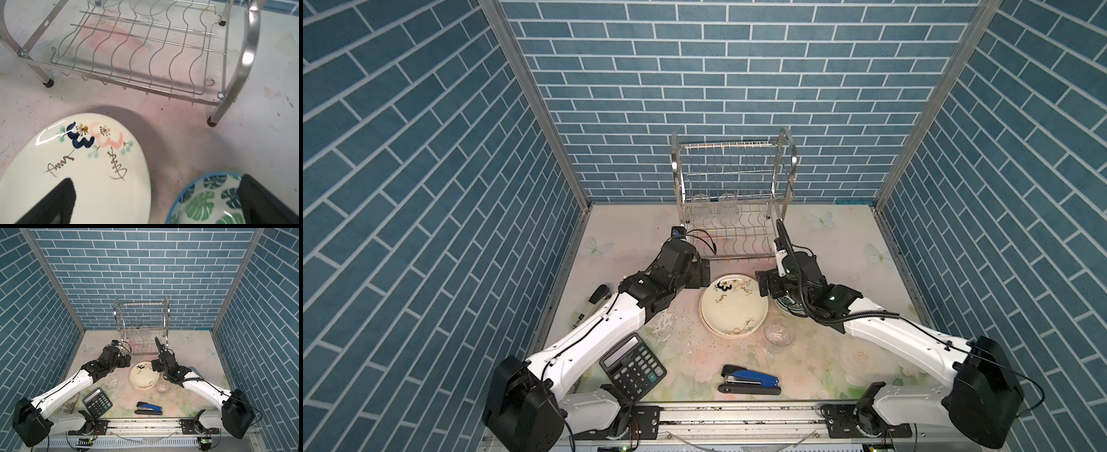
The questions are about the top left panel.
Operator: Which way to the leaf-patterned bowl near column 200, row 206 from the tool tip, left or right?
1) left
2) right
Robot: 2)
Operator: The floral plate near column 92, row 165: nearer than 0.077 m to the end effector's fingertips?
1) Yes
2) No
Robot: 2)
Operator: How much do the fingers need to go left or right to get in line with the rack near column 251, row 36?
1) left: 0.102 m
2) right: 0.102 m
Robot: 2)
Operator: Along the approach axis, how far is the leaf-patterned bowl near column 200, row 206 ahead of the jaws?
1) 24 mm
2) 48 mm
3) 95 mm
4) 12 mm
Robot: 2)
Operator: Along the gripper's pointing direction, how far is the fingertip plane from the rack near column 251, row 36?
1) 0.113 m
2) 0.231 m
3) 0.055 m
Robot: 1)
